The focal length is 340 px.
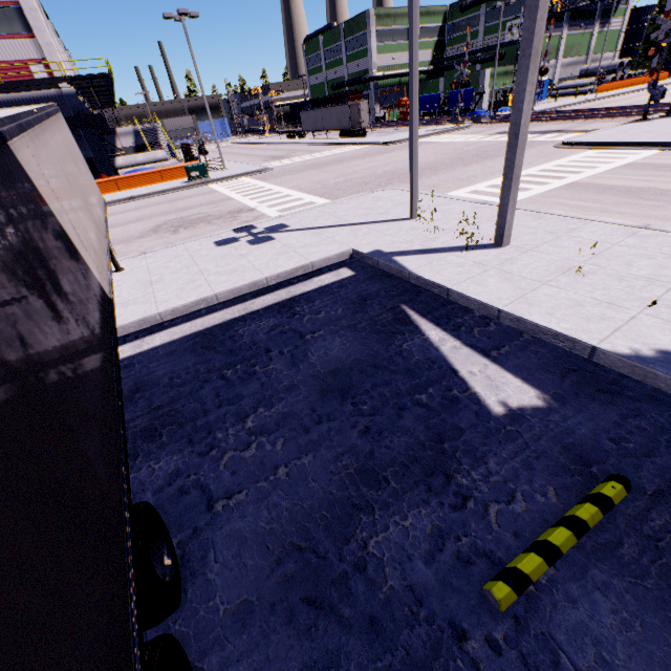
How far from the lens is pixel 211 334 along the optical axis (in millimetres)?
7324

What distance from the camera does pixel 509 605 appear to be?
3.21m

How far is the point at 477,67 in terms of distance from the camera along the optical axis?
5616 centimetres

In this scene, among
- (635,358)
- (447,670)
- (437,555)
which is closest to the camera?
(447,670)

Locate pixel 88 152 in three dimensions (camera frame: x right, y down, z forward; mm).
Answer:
(-22262, -16496, 30250)

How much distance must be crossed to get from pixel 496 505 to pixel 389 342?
330 cm

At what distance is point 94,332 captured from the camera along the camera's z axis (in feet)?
14.0

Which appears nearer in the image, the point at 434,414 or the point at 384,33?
the point at 434,414

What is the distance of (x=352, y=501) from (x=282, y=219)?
423 inches

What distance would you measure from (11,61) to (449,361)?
1569 inches

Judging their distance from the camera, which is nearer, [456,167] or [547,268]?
[547,268]

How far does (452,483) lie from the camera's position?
4.22m

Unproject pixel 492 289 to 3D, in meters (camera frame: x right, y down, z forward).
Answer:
(2.91, -0.85, 6.23)

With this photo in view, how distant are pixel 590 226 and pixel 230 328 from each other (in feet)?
29.1

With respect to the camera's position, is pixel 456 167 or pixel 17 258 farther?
pixel 456 167

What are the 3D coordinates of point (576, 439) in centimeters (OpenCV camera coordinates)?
(325, 141, 453)

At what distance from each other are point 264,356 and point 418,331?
3093mm

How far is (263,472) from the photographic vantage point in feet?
15.1

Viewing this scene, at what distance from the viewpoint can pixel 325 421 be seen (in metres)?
5.17

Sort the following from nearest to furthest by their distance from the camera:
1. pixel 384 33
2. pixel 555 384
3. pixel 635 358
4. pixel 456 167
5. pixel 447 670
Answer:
pixel 447 670
pixel 635 358
pixel 555 384
pixel 456 167
pixel 384 33

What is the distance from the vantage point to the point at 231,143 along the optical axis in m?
72.9

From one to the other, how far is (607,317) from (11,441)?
22.5ft

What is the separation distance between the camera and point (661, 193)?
1020 centimetres
